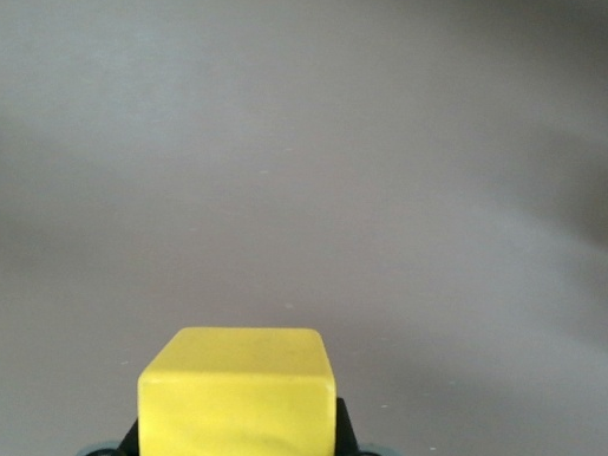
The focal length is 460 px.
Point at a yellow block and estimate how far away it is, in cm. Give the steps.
Pixel: (236, 402)
Endpoints: (139, 432), (333, 432)
Apparent size = 333 - 139 = 194 px
True size ≈ 5.1 cm
Depth = focal length * true size / apparent size = 460 * 5.1 / 194 = 12.1 cm
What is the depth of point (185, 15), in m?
0.461
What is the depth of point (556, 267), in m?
0.484
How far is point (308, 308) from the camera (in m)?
0.498
